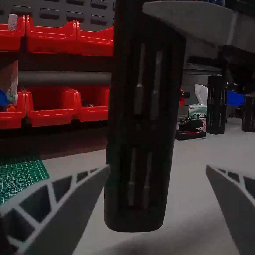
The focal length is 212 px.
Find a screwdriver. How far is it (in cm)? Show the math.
Position in the image: (139, 119)
Endpoints: (109, 106), (178, 110)
Size in the image = √((178 − 109)² + (110 − 106)²) = 69 px
Actual size ≈ 5.4 cm
Depth = focal length × actual size / size in the image = 212 × 5.4 / 69 = 16.6 cm
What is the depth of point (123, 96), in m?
0.158
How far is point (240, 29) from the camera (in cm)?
14.0
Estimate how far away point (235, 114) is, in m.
1.035
